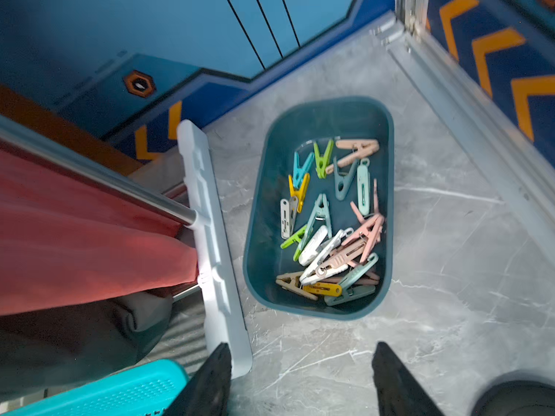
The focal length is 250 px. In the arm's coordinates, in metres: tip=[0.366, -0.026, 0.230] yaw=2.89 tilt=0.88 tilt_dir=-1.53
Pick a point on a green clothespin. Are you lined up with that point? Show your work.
Green clothespin: at (322, 160)
Where the gripper would land if lowered vertically: (365, 331)
Offset right in the image ≈ -0.039 m
Offset up in the image ≈ 0.210 m
Image right, in the arm's axes = (cos(yaw), sin(yaw)) = (cos(2.89), sin(2.89)) = (-0.969, 0.249)
Image up, in the arm's axes = (-sin(yaw), cos(yaw)) = (-0.249, -0.969)
Move = offset right × image right + offset up × image up = -0.039 × (-0.969, 0.249) + 0.210 × (-0.249, -0.969) = (-0.014, -0.213) m
Target = tip + move = (0.366, -0.026) + (-0.014, -0.213) = (0.352, -0.239) m
Length of the move = √((-0.014)² + (-0.213)²) = 0.213 m
Lined up (within 0.02 m)? 0.213 ≥ 0.02, so no
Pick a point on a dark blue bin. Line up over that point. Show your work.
Dark blue bin: at (352, 117)
Where the gripper would land if lowered vertically: (365, 331)
Offset right in the image ≈ 0.009 m, ignoring height (the point only appears left of the landing spot because of the viewpoint)
Offset up in the image ≈ 0.247 m
Image right, in the arm's axes = (cos(yaw), sin(yaw)) = (cos(2.89), sin(2.89)) = (-0.969, 0.249)
Image up, in the arm's axes = (-sin(yaw), cos(yaw)) = (-0.249, -0.969)
Move = offset right × image right + offset up × image up = 0.009 × (-0.969, 0.249) + 0.247 × (-0.249, -0.969) = (-0.070, -0.237) m
Target = tip + move = (0.366, -0.026) + (-0.070, -0.237) = (0.296, -0.263) m
Length of the move = √((-0.070)² + (-0.237)²) = 0.247 m
Lined up before moving (within 0.02 m)? 0.247 ≥ 0.02, so no
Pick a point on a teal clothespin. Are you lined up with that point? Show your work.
Teal clothespin: at (298, 172)
Where the gripper would land if lowered vertically: (365, 331)
Offset right in the image ≈ -0.077 m
Offset up in the image ≈ 0.198 m
Image right, in the arm's axes = (cos(yaw), sin(yaw)) = (cos(2.89), sin(2.89)) = (-0.969, 0.249)
Image up, in the arm's axes = (-sin(yaw), cos(yaw)) = (-0.249, -0.969)
Move = offset right × image right + offset up × image up = -0.077 × (-0.969, 0.249) + 0.198 × (-0.249, -0.969) = (0.025, -0.211) m
Target = tip + move = (0.366, -0.026) + (0.025, -0.211) = (0.391, -0.237) m
Length of the move = √(0.025² + (-0.211)²) = 0.212 m
Lined up (within 0.02 m)? 0.212 ≥ 0.02, so no
